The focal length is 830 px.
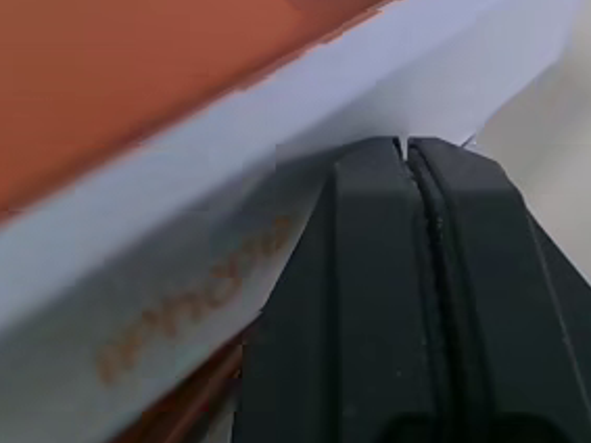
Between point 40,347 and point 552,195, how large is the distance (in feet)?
0.350

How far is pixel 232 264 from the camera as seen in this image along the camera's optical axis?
94mm

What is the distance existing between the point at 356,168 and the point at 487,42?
0.043 metres

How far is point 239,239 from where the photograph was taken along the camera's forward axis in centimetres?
9.3

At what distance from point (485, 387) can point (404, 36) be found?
56mm

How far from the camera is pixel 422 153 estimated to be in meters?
0.093

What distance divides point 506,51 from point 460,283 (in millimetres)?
70

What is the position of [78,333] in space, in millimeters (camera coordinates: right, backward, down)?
(-20, -80, 10)

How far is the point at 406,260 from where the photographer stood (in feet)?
0.235

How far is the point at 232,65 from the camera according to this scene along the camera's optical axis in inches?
3.72

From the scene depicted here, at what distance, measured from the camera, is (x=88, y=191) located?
0.264ft

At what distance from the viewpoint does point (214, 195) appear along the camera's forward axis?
0.085m

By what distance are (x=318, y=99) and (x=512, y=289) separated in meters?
0.036

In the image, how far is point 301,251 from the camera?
8.0 cm

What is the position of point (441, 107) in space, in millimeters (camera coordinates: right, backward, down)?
(21, -119, -17)

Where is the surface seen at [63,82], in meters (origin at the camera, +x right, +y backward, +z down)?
(-0.025, -0.089, -0.015)

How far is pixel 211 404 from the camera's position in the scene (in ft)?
0.337

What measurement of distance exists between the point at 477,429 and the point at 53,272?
39mm
